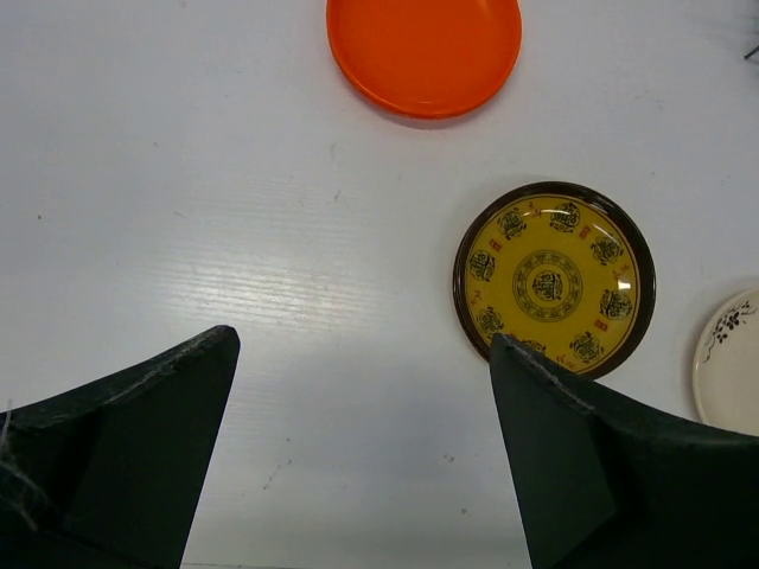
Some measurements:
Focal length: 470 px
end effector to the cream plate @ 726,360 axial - 109 millimeters
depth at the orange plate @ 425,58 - 363 millimeters
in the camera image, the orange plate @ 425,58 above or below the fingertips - above
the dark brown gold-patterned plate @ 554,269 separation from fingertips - 252 millimeters
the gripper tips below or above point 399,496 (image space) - above
